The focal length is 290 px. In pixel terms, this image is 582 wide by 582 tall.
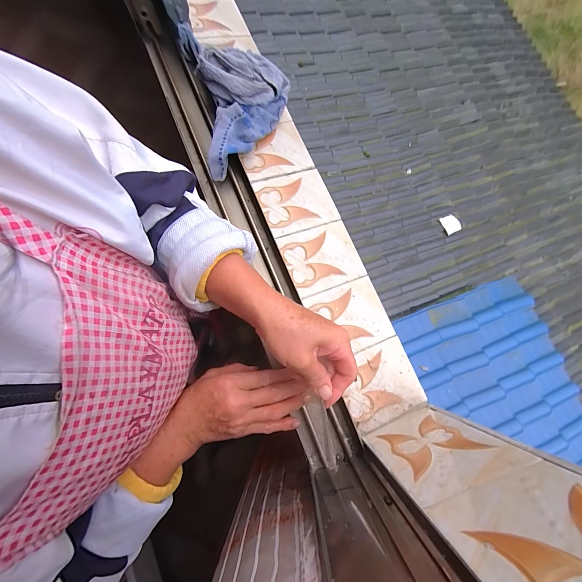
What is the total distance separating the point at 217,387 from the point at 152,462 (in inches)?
3.94

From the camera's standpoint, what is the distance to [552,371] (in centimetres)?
215.6

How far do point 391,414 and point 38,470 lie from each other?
0.374 metres

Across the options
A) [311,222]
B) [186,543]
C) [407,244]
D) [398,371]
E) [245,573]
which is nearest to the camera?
[245,573]

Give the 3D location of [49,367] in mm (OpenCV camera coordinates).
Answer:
(-168, 53, 204)

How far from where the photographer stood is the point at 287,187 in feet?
1.549

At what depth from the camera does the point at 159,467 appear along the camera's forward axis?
31.2 centimetres

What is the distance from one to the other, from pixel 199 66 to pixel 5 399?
0.448 meters

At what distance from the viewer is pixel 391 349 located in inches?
17.01

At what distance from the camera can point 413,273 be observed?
230.8 centimetres

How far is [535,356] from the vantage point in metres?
2.191

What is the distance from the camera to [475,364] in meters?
2.100

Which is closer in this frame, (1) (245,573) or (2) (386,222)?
(1) (245,573)

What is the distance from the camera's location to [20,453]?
18.9 cm

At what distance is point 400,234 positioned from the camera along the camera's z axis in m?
2.419

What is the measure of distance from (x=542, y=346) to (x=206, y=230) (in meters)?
2.788

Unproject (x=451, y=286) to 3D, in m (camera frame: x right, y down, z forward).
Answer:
(1.256, -0.034, 2.305)

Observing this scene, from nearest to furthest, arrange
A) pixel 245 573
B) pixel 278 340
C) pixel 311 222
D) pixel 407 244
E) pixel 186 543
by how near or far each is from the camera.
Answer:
pixel 278 340 < pixel 245 573 < pixel 311 222 < pixel 186 543 < pixel 407 244

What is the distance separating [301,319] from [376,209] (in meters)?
2.350

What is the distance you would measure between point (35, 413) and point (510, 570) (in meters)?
0.293

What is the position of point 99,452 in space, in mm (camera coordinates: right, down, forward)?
(-150, 126, 230)

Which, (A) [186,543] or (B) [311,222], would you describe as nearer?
(B) [311,222]

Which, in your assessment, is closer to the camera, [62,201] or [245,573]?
[62,201]
